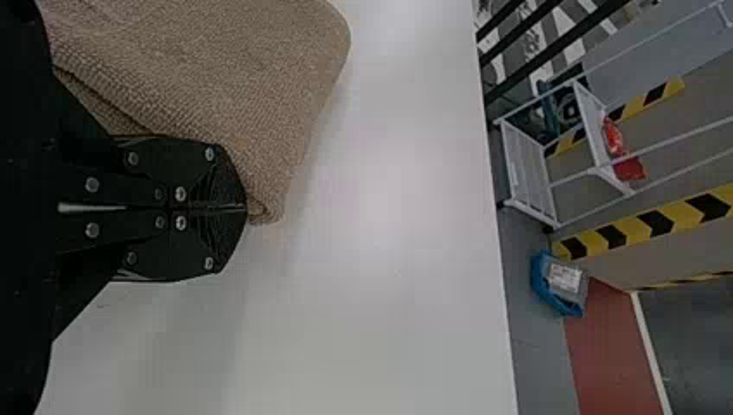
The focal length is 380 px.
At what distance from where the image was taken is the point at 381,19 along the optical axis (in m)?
0.399

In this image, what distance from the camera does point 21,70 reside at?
0.103 meters

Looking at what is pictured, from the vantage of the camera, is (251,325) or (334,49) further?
(334,49)

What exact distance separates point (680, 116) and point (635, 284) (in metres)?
1.020

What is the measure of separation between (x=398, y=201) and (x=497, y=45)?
2237mm

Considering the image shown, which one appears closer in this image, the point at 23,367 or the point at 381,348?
the point at 23,367

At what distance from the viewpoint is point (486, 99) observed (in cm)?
214.9

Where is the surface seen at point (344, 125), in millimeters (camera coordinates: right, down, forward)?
(-22, -65, 305)

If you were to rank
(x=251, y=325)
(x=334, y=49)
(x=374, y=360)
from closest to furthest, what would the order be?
(x=251, y=325) < (x=374, y=360) < (x=334, y=49)

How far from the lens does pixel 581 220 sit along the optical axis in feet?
6.346

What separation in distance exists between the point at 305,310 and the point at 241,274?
4.4 cm

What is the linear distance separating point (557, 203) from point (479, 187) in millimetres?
1918

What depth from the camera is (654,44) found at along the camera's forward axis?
1.920 meters

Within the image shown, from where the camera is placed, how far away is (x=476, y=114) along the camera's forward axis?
1.427ft

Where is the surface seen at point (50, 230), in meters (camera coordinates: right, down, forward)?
(-0.091, 0.007, 0.105)

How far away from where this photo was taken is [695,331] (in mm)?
2813

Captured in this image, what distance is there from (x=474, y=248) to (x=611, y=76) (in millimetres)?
2267

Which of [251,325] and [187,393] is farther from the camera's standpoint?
[251,325]

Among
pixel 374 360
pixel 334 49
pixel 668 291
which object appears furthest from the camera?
pixel 668 291

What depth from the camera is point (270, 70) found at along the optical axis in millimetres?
227

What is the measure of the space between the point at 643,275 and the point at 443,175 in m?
2.313

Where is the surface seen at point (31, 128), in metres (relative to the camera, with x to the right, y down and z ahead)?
(-0.095, -0.021, 0.104)

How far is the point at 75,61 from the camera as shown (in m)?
0.169
